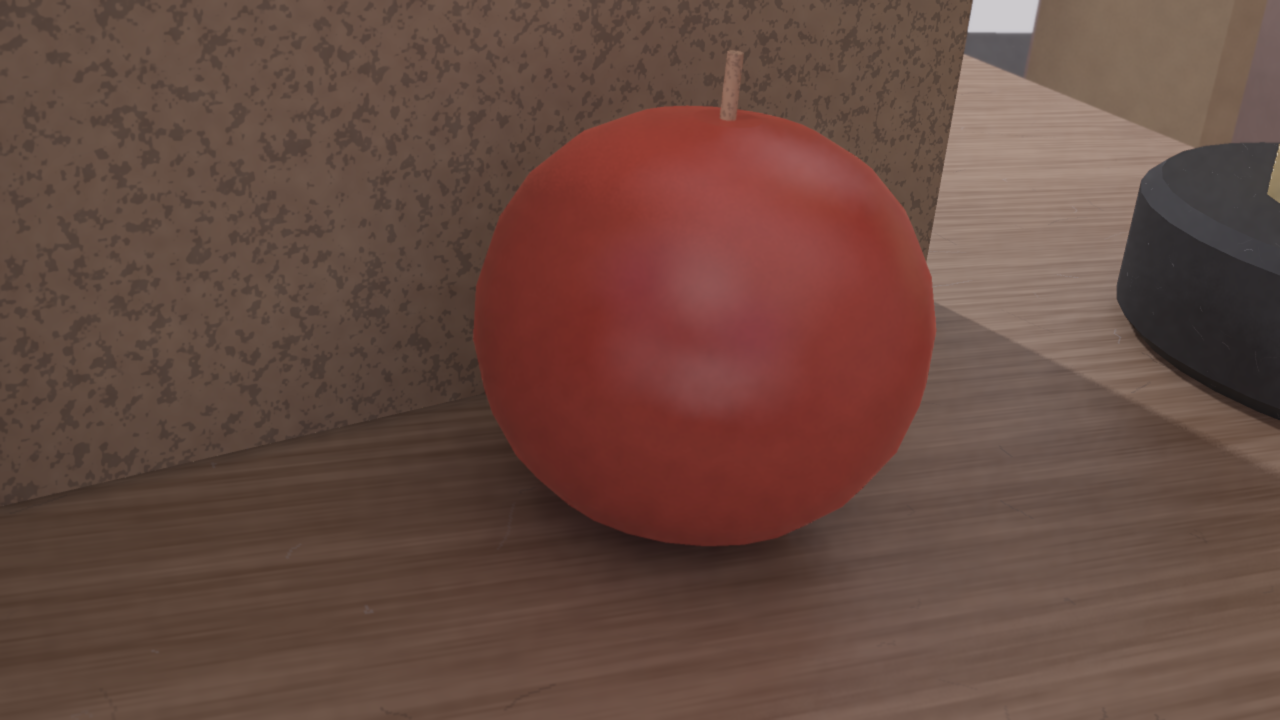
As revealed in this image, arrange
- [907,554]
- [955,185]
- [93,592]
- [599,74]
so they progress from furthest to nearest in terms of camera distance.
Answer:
[955,185], [599,74], [907,554], [93,592]

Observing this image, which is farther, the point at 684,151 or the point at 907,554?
the point at 907,554

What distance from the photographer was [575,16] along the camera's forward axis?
0.895ft

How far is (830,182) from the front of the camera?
222 mm

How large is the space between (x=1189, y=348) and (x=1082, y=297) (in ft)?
0.166

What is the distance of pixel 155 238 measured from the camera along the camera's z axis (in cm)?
23.7

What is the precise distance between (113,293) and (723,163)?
0.097 meters

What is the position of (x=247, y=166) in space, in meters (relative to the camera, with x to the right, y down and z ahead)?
(-0.063, -0.031, 0.243)

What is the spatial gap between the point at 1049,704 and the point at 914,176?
163 mm

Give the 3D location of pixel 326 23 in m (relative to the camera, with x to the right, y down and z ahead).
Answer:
(-0.050, -0.054, 0.242)

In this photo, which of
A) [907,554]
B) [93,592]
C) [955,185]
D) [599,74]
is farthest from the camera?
[955,185]

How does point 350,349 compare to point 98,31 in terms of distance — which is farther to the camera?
point 350,349

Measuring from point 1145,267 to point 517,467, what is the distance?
0.164m

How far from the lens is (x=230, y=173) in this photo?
24.1 centimetres

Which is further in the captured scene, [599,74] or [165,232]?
[599,74]

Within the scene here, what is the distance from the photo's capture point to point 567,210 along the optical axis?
22.0cm

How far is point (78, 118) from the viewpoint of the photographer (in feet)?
0.730

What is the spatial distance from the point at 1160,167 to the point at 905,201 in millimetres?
66

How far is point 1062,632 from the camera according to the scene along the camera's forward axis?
0.769 feet

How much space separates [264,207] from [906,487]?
0.122 meters

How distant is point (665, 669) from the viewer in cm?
21.5

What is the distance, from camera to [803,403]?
0.701ft

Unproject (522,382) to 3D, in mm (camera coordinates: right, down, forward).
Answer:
(-17, 3, 224)
